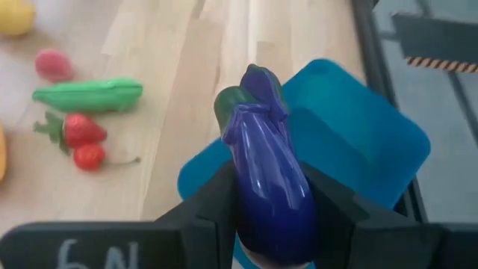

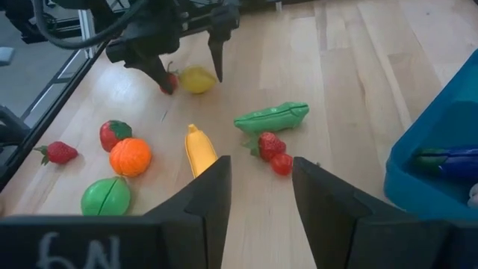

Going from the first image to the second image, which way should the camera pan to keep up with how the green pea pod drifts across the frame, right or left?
Right.
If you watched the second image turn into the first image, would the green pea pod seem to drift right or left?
Left.
